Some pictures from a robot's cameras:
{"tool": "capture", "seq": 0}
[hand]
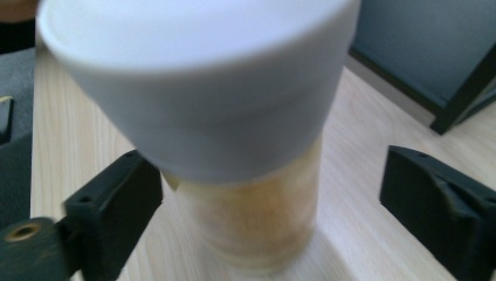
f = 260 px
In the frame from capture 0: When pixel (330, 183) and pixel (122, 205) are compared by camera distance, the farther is pixel (330, 183).
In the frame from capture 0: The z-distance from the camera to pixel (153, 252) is 15.4 cm.
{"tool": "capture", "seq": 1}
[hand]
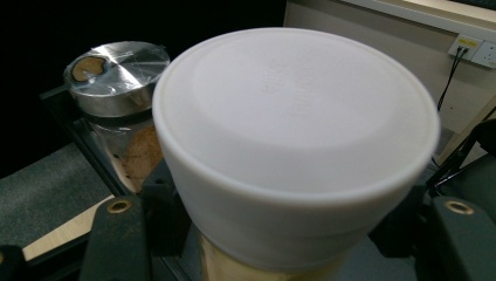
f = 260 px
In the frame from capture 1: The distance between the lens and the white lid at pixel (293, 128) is 5.3 cm.
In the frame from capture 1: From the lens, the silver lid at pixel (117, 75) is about 10.8 cm away.
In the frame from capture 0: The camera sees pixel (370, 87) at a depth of 21.2 cm.
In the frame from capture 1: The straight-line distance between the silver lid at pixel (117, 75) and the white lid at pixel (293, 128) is 8.8 cm.
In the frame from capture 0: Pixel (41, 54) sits 28.7 cm from the camera.
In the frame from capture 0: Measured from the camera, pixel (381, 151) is 17.6 cm away.
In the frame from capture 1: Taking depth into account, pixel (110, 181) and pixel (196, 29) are 133.5 cm apart.
